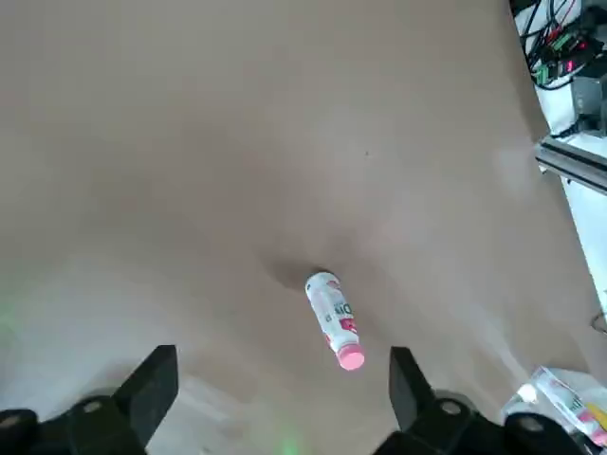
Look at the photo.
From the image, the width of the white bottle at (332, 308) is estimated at 2.3 inches.
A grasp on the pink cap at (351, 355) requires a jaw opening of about 1.6 inches.
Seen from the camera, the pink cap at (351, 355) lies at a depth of 22.4 inches.
